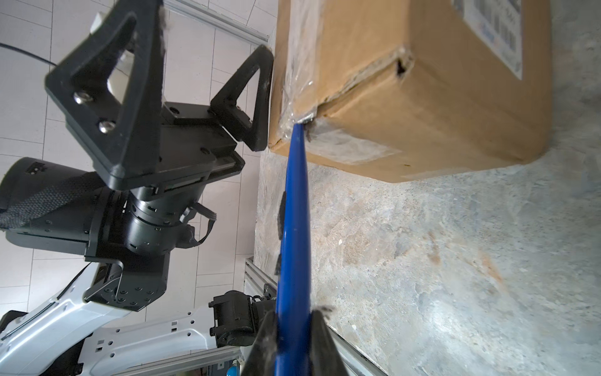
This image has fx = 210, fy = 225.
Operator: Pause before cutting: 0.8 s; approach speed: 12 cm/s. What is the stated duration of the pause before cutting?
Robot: The stated pause before cutting is 0.8 s.
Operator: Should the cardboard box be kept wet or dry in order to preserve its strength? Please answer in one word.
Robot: Dry
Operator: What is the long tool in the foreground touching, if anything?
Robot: The edge of a cardboard box
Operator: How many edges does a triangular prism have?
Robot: Nine edges
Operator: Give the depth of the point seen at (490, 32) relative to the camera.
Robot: ~8.7 centimeters
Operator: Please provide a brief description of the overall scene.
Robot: A taped cardboard box rests on a mottled grey surface, and a long blue tool extends toward one of its edges. A black robotic gripper attached to a robot arm is visible on the left, with a pale tiled area behind it.
